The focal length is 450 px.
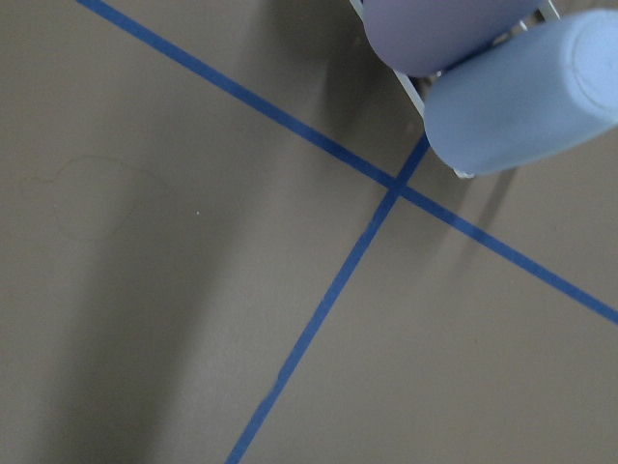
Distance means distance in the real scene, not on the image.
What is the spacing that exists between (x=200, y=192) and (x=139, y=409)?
0.187m

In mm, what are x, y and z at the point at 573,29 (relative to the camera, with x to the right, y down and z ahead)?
(111, -85, 186)

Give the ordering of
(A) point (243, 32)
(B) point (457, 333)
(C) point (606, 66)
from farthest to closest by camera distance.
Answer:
(B) point (457, 333) → (A) point (243, 32) → (C) point (606, 66)

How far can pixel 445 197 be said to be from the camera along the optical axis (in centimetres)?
35.1

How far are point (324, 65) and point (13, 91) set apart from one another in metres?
0.235

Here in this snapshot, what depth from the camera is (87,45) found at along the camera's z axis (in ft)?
1.083

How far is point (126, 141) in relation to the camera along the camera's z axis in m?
0.340

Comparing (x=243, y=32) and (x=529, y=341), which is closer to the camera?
(x=243, y=32)

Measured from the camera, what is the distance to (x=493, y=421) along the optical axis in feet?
1.234

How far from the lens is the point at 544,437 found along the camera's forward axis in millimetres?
378

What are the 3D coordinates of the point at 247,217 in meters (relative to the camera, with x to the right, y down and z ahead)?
(-0.048, -0.011, 0.349)

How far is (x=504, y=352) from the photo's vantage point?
0.368 meters

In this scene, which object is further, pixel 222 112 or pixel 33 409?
pixel 33 409

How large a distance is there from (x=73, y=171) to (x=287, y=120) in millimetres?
168

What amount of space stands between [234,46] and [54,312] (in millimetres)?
252

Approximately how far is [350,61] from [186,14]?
0.126 metres

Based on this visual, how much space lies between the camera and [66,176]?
342 mm

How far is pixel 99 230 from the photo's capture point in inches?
13.69

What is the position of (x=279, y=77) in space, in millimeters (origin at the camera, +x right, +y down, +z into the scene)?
(-22, -115, 337)

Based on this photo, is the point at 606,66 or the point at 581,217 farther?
the point at 581,217

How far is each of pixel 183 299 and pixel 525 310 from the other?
27.8 cm

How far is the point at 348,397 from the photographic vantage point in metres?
0.370

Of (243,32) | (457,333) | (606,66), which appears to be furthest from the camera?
(457,333)
